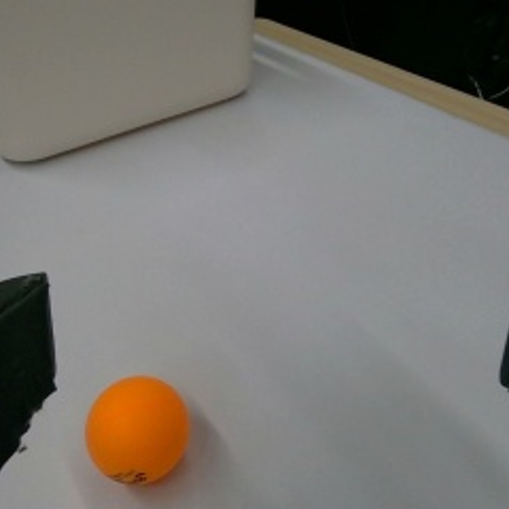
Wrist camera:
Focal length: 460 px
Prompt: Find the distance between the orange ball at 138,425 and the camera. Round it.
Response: ~0.17 m.

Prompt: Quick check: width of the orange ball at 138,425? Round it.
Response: ~0.04 m.

